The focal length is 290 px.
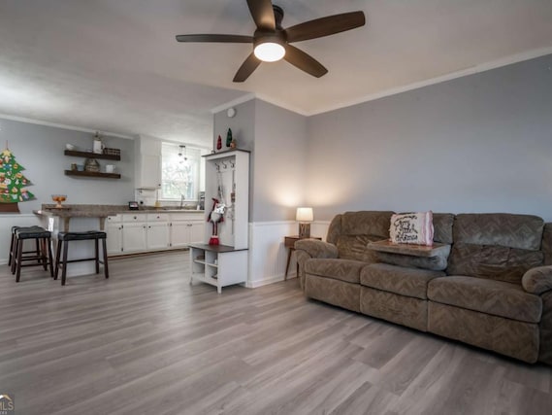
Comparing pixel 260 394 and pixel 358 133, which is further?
pixel 358 133

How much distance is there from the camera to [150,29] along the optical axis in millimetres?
2367

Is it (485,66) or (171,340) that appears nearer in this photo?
(171,340)

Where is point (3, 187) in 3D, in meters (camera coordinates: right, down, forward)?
(-4.51, -0.34, 4.57)

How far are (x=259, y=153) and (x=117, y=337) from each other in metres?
2.57

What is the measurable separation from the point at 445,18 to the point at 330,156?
7.13 feet

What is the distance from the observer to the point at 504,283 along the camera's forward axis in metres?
2.42

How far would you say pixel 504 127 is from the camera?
297cm

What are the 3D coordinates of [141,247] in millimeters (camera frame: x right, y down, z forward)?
(-2734, 803, 5722)

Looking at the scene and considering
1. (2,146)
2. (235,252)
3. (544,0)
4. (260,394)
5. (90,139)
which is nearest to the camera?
(260,394)

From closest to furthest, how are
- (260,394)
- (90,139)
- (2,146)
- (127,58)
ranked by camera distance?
1. (260,394)
2. (127,58)
3. (2,146)
4. (90,139)

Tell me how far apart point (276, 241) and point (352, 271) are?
140cm

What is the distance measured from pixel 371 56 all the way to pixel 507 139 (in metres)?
1.58

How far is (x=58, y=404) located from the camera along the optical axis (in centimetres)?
147

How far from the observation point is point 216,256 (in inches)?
147

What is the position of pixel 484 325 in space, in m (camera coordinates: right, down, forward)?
(1.53, 0.87, 2.21)

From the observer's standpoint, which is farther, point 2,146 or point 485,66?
point 2,146

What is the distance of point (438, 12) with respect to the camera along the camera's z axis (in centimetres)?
222

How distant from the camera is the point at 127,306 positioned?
2927 millimetres

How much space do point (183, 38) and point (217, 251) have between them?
88.5 inches

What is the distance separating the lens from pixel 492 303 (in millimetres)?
2182

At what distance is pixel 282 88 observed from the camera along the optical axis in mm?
3619

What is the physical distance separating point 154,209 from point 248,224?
11.1 ft
